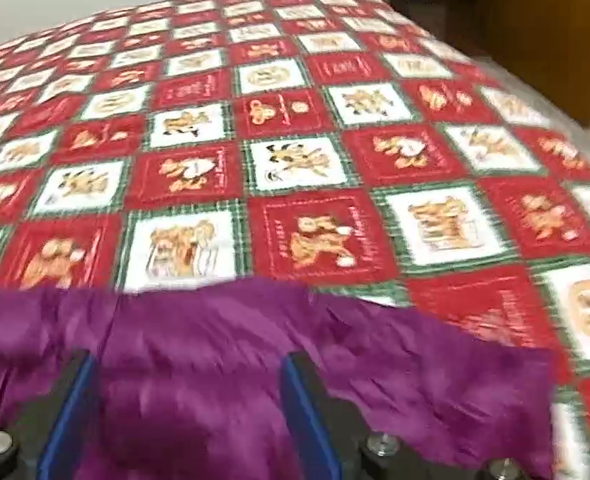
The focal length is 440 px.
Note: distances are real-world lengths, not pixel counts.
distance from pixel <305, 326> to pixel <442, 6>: 376.3 cm
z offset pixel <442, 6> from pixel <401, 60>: 260.9 cm
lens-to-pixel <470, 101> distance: 45.1 cm
